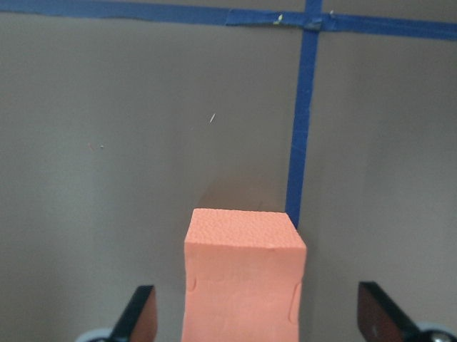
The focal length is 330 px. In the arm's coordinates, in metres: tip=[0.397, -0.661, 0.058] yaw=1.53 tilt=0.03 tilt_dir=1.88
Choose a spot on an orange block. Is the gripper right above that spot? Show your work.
Orange block: at (246, 256)
Spot straight below the gripper: (254, 291)
Gap right in the image ≈ -0.004 m
Gap up in the image ≈ 0.019 m
Image right, in the arm's axes = (cos(yaw), sin(yaw)) = (cos(1.53), sin(1.53)) = (0.041, 0.999)
Image up, in the arm's axes = (-sin(yaw), cos(yaw)) = (-0.999, 0.041)
Move = gap right * image right + gap up * image up = -0.004 * (0.041, 0.999) + 0.019 * (-0.999, 0.041) = (-0.019, -0.003) m
Target = tip + move = (0.397, -0.661) + (-0.019, -0.003) = (0.378, -0.664) m
Length of the move = sqrt((-0.019)^2 + (-0.003)^2) = 0.019 m
Lined up (within 0.02 m)? 0.019 < 0.02, so yes
